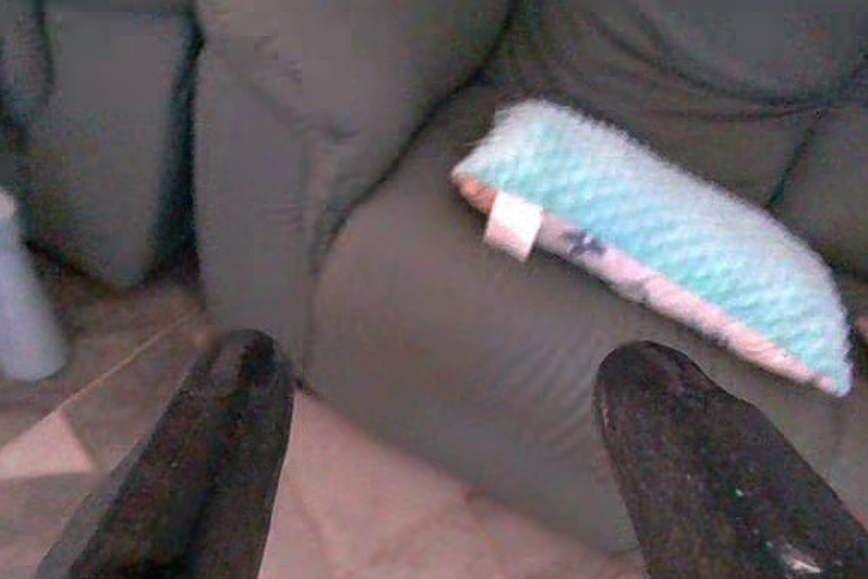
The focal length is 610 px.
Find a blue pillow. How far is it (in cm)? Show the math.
Location: (655, 244)
Edges: (471, 151), (846, 317)
Apparent size = sqrt((846 - 471)^2 + (317 - 151)^2) = 410 px
Actual size ≈ 39.0 cm
Depth = focal length * actual size / apparent size = 610 * 39.0 / 410 = 58.0 cm
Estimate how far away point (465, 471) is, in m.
0.797
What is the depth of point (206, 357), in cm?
8.8
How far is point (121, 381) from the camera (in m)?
0.830
